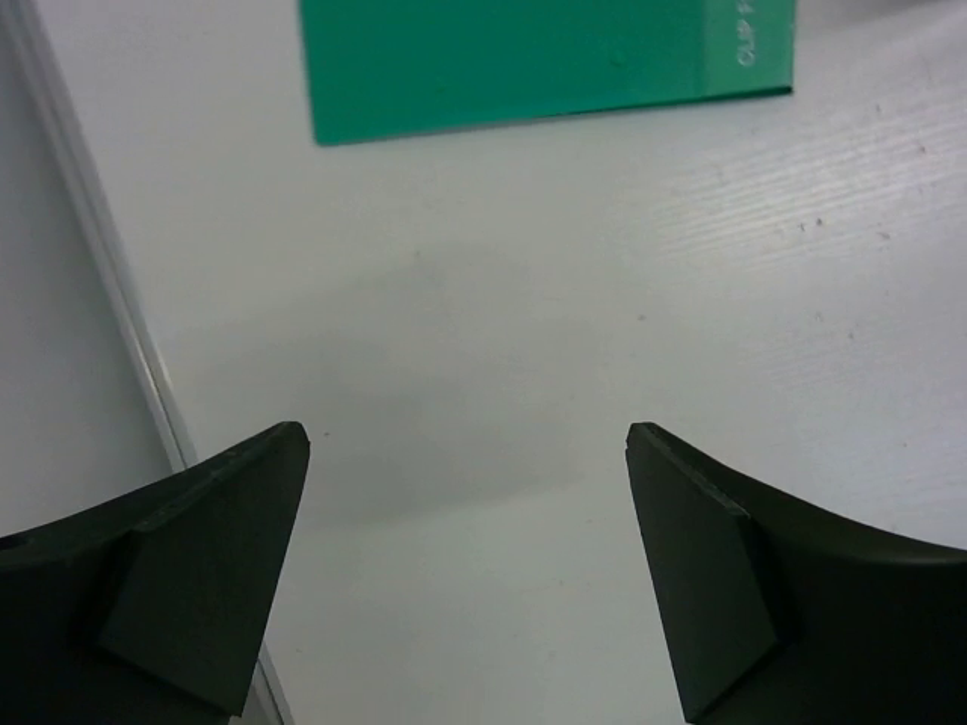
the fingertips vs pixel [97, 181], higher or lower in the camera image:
lower
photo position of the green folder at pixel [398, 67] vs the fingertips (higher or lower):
higher
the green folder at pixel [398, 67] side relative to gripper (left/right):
left
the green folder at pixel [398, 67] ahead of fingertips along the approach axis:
9.0 in
